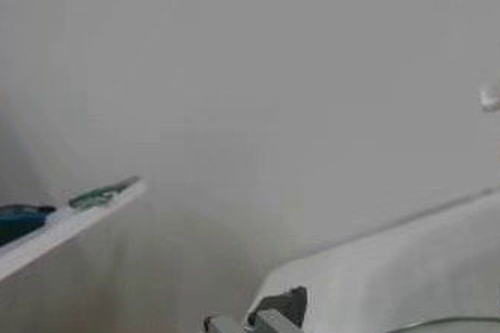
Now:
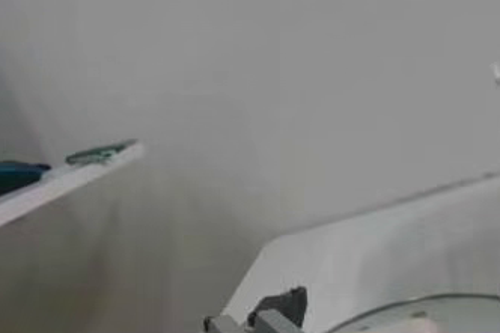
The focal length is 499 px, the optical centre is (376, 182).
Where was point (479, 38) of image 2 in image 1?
[469, 57]
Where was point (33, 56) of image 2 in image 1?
[34, 100]
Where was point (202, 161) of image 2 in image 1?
[203, 193]
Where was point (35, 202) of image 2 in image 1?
[40, 250]
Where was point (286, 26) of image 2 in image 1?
[279, 57]
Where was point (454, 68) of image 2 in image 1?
[446, 88]
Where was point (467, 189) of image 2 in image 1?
[467, 206]
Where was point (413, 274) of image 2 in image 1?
[416, 298]
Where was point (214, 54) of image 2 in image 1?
[210, 88]
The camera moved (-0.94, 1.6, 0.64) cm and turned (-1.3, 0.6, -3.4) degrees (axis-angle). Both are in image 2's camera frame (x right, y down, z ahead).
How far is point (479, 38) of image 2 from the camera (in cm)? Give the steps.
In image 1: (469, 57)
Lens distortion: small
With the camera's turn undone = (469, 57) rotated by (1.3, -0.6, 3.4) degrees = (472, 51)
Parallax in y = 51 − 38 = 13 px
Pixels from centre = 51 − 182 = -131 px
Depth = (focal length × move down − pixels from centre × move ahead) ÷ parallax = (499 × 1.6 − (-131) × 0.64) ÷ 13 = (798.4 − (-83.84)) ÷ 13 = 882.24 ÷ 13 = 67.9 cm
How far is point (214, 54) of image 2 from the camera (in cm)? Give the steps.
In image 1: (210, 88)
Lens distortion: small
With the camera's turn undone = (210, 88) rotated by (1.3, -0.6, 3.4) degrees = (210, 66)
Parallax in y = 66 − 54 = 12 px
Pixels from centre = 66 − 182 = -116 px
Depth = (focal length × move down − pixels from centre × move ahead) ÷ parallax = (499 × 1.6 − (-116) × 0.64) ÷ 12 = (798.4 − (-74.24)) ÷ 12 = 872.64 ÷ 12 = 72.7 cm
